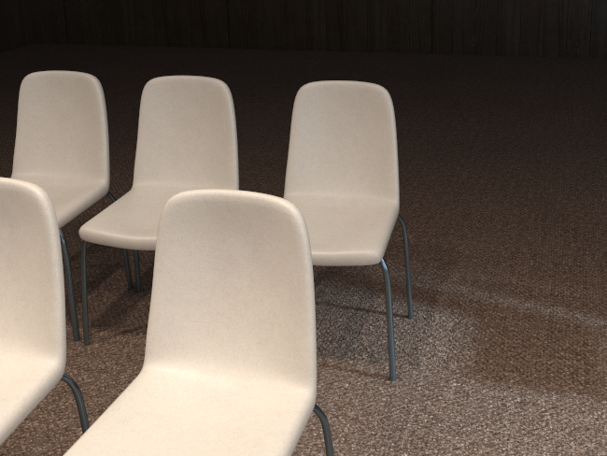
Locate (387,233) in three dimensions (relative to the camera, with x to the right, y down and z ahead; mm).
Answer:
(279, 15, 2756)

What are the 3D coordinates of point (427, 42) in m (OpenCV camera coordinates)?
(1.22, -1.81, 7.84)

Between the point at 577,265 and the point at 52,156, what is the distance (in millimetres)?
2243

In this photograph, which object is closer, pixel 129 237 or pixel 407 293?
pixel 129 237

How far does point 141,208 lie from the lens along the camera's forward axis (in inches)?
121

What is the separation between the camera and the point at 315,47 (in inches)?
322

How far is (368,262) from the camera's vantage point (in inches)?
103

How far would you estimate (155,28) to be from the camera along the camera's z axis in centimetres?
863

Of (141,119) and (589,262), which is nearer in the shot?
(141,119)

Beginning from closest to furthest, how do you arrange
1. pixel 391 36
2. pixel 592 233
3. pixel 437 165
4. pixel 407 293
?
pixel 407 293 < pixel 592 233 < pixel 437 165 < pixel 391 36

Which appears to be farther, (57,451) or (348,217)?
(348,217)

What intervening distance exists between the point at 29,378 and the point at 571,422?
1562 mm

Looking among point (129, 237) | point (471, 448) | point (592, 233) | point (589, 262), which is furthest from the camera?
point (592, 233)

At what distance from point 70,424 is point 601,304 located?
6.45 ft

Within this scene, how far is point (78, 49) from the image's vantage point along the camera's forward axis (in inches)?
343

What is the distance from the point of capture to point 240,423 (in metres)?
1.87

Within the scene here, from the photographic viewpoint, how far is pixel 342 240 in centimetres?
273

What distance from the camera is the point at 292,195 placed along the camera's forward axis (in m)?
3.06

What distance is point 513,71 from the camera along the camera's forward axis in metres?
7.02

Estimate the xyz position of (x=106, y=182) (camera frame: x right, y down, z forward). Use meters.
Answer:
(-0.78, -0.18, 3.29)

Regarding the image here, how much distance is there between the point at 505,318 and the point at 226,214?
1.56 meters

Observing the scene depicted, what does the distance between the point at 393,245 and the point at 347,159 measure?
86cm

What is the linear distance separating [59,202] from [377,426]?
1.44 metres
